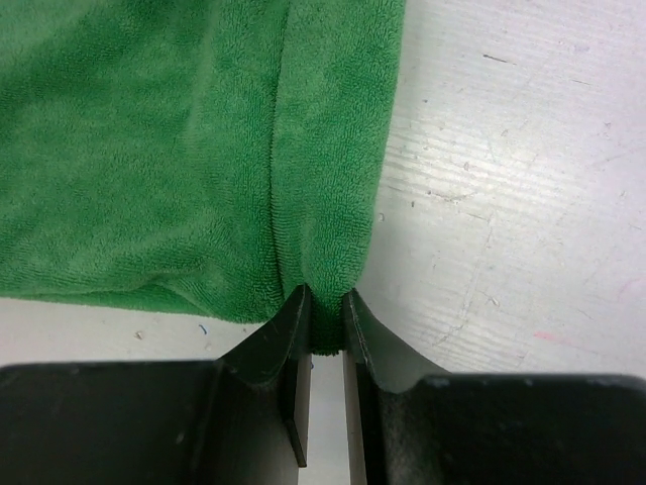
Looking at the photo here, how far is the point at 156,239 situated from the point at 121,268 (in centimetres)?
1.9

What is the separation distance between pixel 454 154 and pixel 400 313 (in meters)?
0.071

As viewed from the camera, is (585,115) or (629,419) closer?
(629,419)

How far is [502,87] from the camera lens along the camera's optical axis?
0.161 metres

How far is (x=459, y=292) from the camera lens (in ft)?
0.556

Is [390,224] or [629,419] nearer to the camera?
[629,419]

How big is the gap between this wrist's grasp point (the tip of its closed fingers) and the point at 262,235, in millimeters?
39

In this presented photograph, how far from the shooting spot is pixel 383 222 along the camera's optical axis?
17.0 cm

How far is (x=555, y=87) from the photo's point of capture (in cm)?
15.9

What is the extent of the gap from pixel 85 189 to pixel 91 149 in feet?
0.059

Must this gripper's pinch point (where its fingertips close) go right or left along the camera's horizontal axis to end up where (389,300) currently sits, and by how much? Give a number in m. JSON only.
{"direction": "right", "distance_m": 0.027}

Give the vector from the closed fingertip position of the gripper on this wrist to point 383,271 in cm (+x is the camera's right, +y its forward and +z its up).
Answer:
(2.4, 2.2, 0.8)

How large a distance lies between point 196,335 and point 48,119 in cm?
11.6

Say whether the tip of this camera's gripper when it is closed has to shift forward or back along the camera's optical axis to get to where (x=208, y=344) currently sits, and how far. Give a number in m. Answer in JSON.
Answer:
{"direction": "forward", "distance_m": 0.032}

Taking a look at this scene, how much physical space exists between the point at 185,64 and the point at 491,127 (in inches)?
5.20

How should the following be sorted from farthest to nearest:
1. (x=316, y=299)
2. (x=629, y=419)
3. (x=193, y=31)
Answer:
(x=193, y=31) → (x=316, y=299) → (x=629, y=419)

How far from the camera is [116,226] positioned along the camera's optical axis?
6.67 inches

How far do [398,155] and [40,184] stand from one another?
15.8 centimetres

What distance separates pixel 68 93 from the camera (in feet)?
0.564

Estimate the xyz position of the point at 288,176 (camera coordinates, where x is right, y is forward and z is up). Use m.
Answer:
(-0.017, 0.157, 0.029)

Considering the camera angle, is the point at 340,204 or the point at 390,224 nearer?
the point at 340,204

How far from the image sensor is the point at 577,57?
15.7 cm

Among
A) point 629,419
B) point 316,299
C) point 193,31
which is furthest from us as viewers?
point 193,31

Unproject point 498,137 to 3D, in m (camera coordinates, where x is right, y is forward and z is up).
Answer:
(0.069, 0.163, 0.046)

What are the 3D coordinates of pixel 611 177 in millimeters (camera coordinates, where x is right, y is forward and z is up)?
(114, 160, 29)

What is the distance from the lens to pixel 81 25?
16.3 centimetres

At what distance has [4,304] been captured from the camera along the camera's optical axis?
7.41 inches
